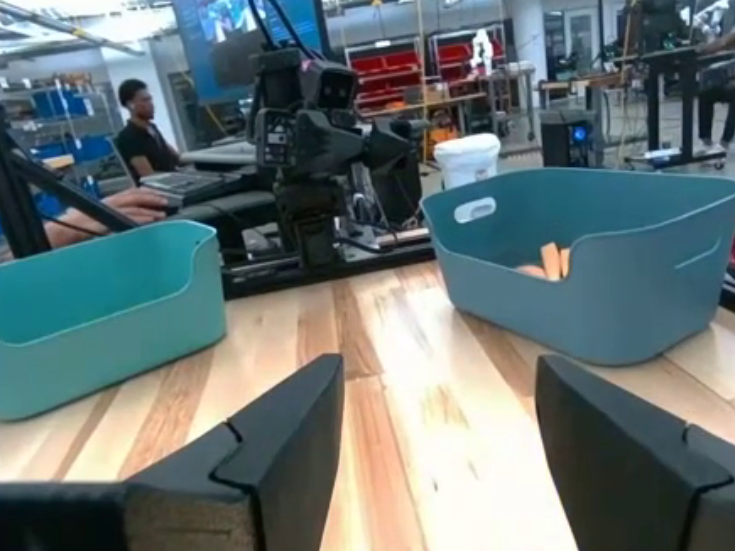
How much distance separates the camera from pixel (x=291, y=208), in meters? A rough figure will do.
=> Around 0.73 m.
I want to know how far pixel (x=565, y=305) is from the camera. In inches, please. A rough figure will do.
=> Around 17 in.
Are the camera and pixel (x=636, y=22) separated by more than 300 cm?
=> Yes.
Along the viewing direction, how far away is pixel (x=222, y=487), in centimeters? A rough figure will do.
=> Around 6 cm.
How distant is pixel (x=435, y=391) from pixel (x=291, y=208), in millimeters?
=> Around 385 mm.
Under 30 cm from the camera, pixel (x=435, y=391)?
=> No.
